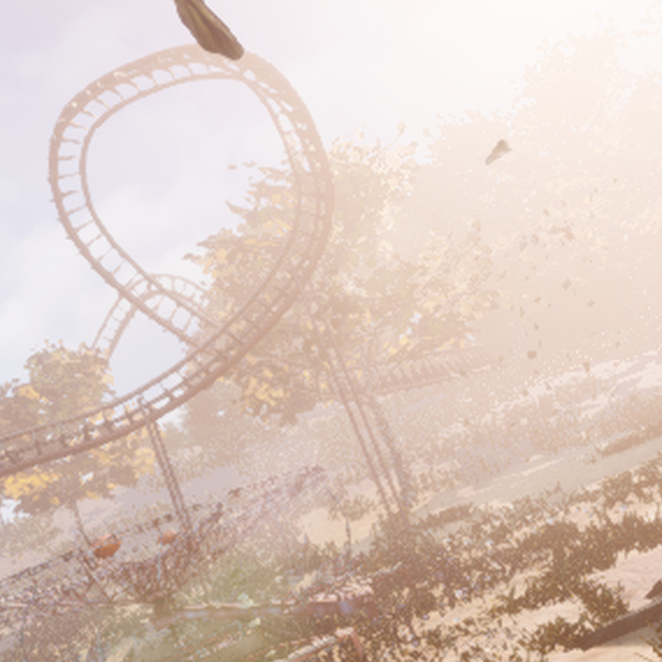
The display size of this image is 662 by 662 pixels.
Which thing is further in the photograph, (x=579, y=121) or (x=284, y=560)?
(x=579, y=121)

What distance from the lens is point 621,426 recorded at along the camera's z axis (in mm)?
39824

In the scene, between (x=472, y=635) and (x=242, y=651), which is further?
(x=242, y=651)

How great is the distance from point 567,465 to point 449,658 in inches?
832

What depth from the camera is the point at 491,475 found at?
39.8 meters

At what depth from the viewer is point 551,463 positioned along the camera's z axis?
3654 centimetres

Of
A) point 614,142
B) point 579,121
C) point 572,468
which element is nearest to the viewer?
point 572,468

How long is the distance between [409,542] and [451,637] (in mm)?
13131

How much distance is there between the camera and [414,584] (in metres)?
20.2

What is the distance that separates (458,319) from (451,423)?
2253 centimetres

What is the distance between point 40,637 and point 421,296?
2741 cm

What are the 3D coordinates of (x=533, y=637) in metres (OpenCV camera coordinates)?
(3.12, 4.74, 11.22)

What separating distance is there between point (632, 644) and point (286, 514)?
39.8 meters

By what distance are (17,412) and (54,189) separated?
19169 millimetres

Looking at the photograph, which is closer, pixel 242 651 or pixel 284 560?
pixel 242 651

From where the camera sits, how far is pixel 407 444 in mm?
55608

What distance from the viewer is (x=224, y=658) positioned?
15.4m

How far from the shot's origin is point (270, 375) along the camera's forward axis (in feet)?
130

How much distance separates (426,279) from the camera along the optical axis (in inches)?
1599

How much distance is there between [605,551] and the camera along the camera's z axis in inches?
606

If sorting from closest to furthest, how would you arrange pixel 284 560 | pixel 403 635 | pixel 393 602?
pixel 403 635, pixel 393 602, pixel 284 560

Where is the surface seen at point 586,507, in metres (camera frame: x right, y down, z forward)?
(7.15, 4.97, 20.46)

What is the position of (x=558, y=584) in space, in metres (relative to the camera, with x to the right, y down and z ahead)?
(4.14, 4.62, 13.26)
